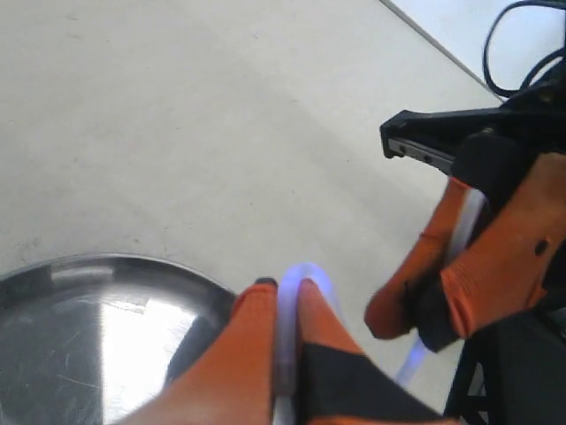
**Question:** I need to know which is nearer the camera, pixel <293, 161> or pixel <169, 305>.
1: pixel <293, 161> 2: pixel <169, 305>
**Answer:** 2: pixel <169, 305>

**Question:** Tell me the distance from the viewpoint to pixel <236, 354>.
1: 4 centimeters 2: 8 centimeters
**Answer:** 2: 8 centimeters

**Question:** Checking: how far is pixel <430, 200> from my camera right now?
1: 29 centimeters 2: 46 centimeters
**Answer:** 2: 46 centimeters

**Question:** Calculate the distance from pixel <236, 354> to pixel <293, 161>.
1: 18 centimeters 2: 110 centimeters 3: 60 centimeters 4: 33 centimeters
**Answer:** 4: 33 centimeters

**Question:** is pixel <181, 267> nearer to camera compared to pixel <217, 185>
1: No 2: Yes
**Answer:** 2: Yes

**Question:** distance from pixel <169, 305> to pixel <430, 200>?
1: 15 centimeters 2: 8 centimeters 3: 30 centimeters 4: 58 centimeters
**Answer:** 3: 30 centimeters

